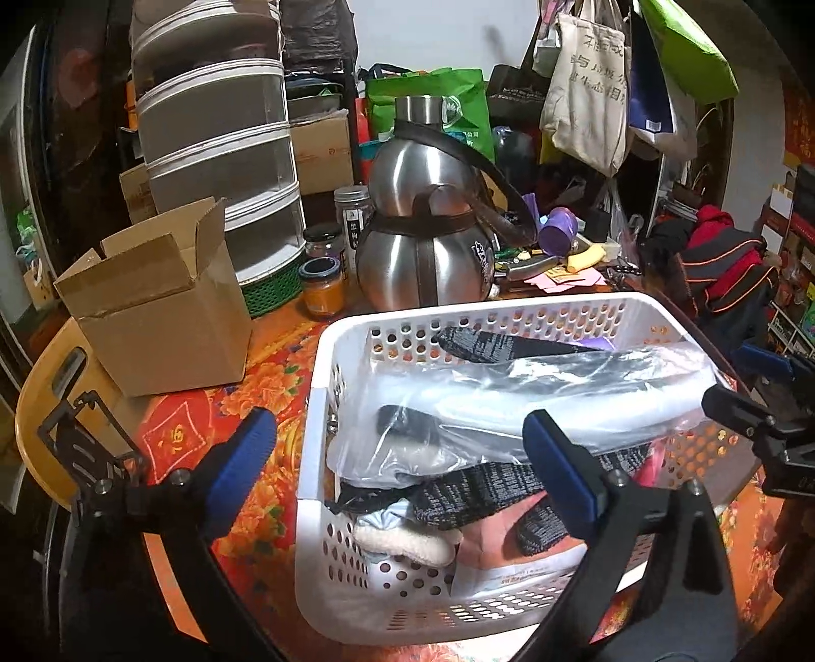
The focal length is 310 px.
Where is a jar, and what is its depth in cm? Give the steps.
Position in the image: (321, 274)
Endpoints: (303, 291), (344, 283)
Size in the image = sqrt((344 - 303)^2 + (291 - 283)^2) = 42 px
True size: about 5.7 cm
Distance from the camera = focal length * true size / size in the image = 310 * 5.7 / 42 = 42.1 cm
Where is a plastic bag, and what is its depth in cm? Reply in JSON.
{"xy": [414, 421], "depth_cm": 14.5}
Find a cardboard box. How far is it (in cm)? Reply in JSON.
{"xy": [321, 143], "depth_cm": 69.9}
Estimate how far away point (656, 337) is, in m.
0.22
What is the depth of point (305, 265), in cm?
41.7
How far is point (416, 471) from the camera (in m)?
0.14
